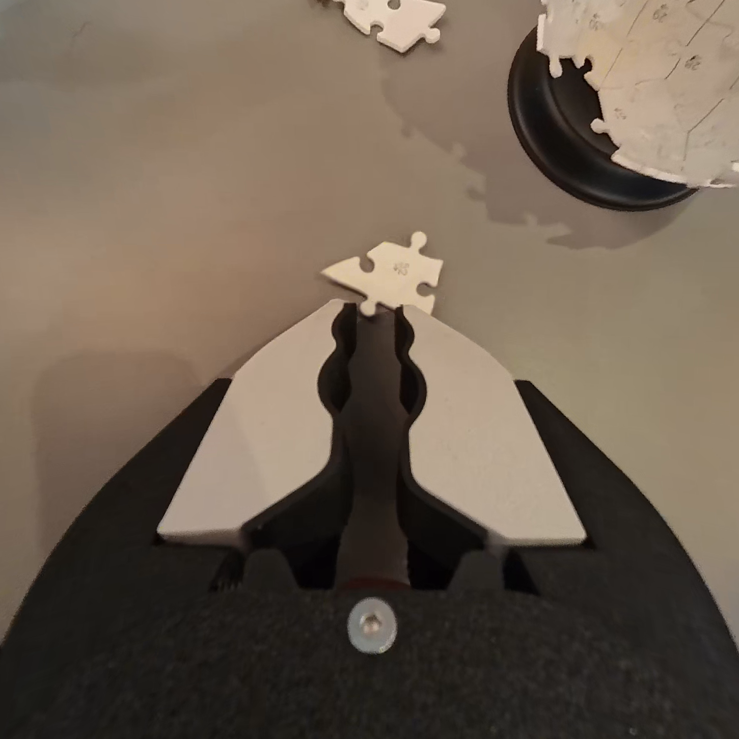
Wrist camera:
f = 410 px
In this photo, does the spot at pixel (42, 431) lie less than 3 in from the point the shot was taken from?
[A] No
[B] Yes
A
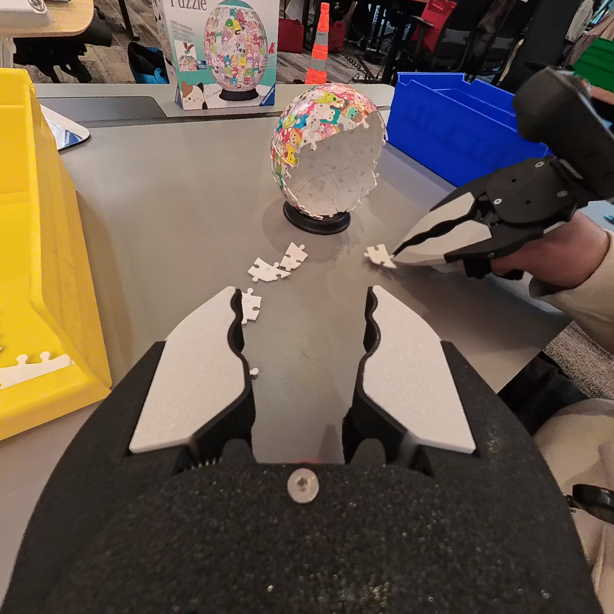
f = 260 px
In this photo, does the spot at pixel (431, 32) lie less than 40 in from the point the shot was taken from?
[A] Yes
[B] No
B
